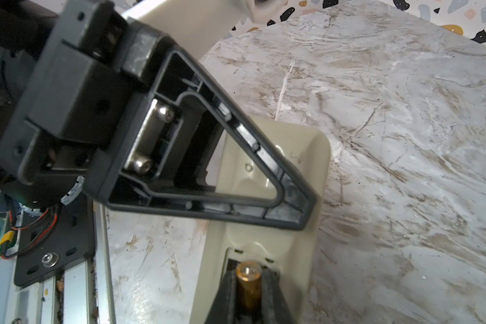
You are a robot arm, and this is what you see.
How far left/right must the TCP travel to sit in line with the remote control located at column 309, row 146? I need it in meters.
Maybe 0.027 m to the right.

Camera distance of the remote control located at column 309, row 146? I need it in meters.
Somewhere near 0.101 m.

how far is the battery located at column 248, row 284 away from the gripper tips
I need it in meters.
It's 0.012 m.

Using the camera on the wrist, should the hand be nudged up or down to point right at the remote control located at column 309, row 146?
Go up to aim at the remote control located at column 309, row 146.

